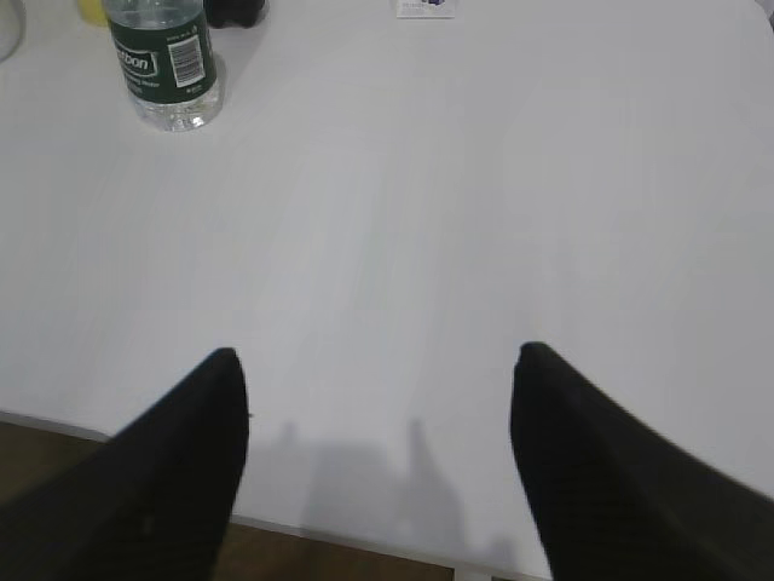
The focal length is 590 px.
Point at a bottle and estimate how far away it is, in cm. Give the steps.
Location: (160, 35)
Edge pixels: (123, 69), (211, 52)
Apparent size = √((211 - 123)² + (69 - 52)²) = 90 px
Actual size ≈ 5.2 cm
Distance = focal length · actual size / apparent size = 590 · 5.2 / 90 = 34.1 cm
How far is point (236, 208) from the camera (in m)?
0.359
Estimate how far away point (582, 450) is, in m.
0.087
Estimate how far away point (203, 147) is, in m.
0.387
